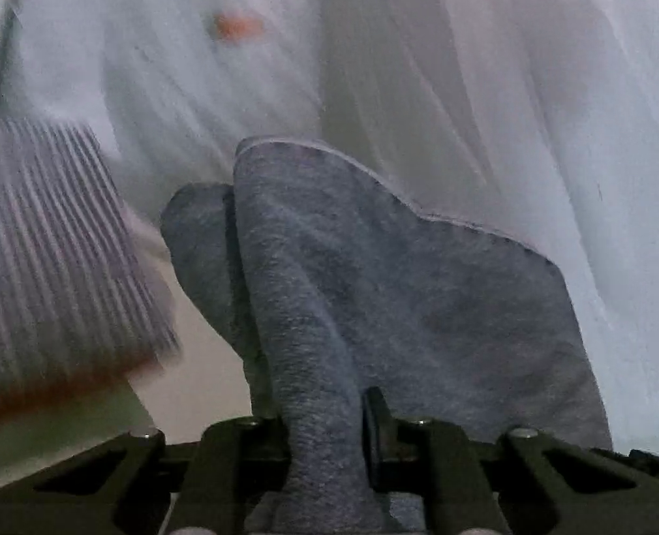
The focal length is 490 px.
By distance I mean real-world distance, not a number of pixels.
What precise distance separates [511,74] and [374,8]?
0.13 m

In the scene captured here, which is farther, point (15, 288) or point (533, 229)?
point (533, 229)

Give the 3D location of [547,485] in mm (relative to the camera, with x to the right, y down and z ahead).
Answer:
(36, 36, 69)

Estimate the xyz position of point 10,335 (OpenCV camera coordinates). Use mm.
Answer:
(-167, 35, 213)

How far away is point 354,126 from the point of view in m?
0.41

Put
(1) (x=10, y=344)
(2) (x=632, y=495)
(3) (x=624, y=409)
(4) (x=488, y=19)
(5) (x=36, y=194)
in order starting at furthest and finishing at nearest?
(3) (x=624, y=409)
(4) (x=488, y=19)
(5) (x=36, y=194)
(1) (x=10, y=344)
(2) (x=632, y=495)

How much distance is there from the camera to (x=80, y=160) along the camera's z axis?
0.31m

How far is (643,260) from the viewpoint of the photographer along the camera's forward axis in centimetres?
40.5

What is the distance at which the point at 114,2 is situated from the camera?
39.9cm

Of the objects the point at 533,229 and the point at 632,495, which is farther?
the point at 533,229

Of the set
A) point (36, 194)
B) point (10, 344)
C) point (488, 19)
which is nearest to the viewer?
point (10, 344)

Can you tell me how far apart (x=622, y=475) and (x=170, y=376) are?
1.264ft

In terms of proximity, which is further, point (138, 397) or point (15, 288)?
point (138, 397)

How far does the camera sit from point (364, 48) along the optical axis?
1.267ft

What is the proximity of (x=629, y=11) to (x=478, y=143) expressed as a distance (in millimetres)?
205

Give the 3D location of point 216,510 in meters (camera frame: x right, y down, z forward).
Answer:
(-0.017, 0.036, 0.065)

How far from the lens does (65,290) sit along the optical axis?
245 millimetres

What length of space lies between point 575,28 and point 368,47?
18.4 centimetres

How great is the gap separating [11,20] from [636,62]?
0.62 m

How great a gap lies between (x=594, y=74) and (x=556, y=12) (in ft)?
0.21

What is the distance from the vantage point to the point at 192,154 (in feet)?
1.53

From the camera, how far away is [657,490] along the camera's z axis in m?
0.06

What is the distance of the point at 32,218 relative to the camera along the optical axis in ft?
0.81
